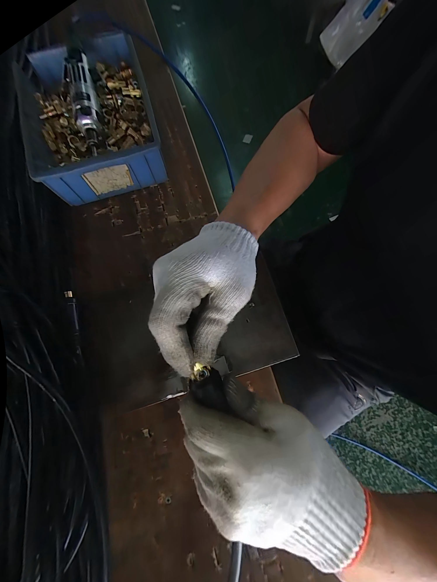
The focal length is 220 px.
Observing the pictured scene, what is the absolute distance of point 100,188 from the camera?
379mm

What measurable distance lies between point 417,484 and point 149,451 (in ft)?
4.138

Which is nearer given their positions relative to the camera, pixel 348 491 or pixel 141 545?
pixel 348 491

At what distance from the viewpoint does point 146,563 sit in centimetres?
27.2

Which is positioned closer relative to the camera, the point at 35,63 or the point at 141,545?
the point at 141,545

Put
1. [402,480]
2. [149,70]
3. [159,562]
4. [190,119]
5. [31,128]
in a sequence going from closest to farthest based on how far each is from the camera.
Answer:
[159,562], [31,128], [149,70], [190,119], [402,480]

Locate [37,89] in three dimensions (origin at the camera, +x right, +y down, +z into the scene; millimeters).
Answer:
(-327, -365, 389)

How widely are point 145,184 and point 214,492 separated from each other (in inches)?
17.58

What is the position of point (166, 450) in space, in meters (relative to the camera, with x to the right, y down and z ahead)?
(-0.072, 0.223, 0.300)

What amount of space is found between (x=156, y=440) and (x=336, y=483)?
24.3cm

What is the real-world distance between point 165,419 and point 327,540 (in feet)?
0.730

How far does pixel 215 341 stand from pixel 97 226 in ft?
1.139

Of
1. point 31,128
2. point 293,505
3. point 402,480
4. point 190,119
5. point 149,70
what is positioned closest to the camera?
point 293,505

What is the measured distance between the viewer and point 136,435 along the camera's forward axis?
0.306 metres

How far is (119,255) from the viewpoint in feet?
1.236

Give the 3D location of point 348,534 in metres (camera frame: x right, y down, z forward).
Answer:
(0.085, 0.161, 0.142)

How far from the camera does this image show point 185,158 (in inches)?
16.65

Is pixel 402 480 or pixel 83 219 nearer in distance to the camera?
pixel 83 219

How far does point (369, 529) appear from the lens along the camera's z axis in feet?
0.475

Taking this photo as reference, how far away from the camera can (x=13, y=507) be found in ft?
0.900

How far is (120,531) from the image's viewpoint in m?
0.276

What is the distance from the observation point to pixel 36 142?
34.7 centimetres

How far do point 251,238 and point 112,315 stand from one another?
0.243m
